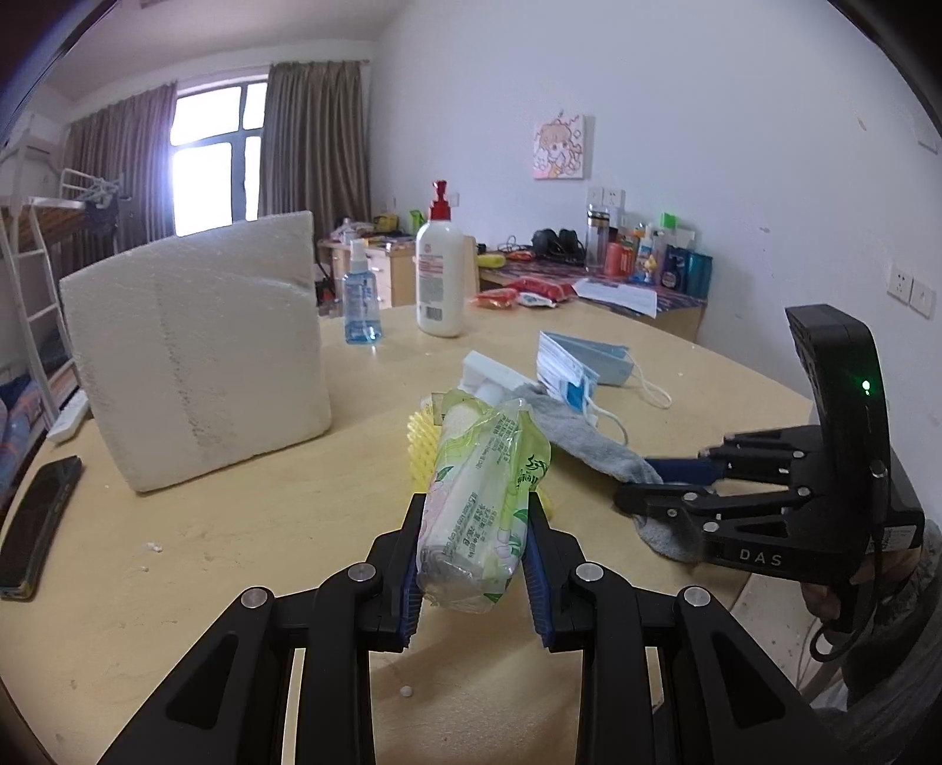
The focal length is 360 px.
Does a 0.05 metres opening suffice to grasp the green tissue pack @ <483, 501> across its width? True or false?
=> true
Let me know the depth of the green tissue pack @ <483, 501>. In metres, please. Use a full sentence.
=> Looking through the camera, the green tissue pack @ <483, 501> is about 0.099 metres away.
